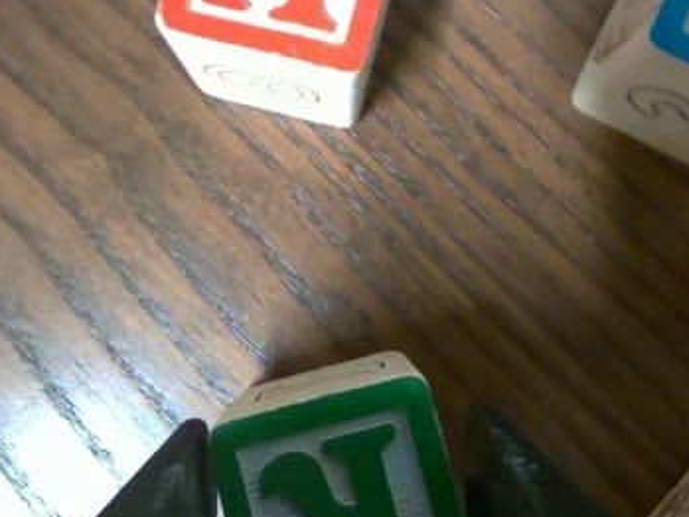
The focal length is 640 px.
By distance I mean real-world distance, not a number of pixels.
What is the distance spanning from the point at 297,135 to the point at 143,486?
6.6 cm

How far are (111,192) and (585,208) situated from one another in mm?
86

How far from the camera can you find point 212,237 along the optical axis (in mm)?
115

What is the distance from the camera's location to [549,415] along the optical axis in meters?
0.114

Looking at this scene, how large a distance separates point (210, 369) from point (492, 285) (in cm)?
5.2

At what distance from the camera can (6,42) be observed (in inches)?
4.61

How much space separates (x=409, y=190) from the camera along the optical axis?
0.380 feet

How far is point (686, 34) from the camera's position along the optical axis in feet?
0.286

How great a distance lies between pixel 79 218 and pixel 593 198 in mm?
93

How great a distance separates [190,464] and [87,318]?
0.145 ft

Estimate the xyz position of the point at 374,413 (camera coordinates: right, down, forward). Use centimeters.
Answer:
(0.4, 2.0, 8.4)

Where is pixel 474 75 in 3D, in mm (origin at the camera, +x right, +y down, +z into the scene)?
(24, -34, 117)

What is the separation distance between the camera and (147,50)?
11.7 cm

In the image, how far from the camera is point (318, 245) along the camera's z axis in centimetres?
11.5

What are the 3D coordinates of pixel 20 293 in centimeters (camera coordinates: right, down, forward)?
(-5.9, 0.6, 11.5)

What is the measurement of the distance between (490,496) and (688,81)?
64 mm

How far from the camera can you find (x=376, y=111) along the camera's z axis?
11.7 centimetres

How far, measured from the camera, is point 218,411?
0.114 meters
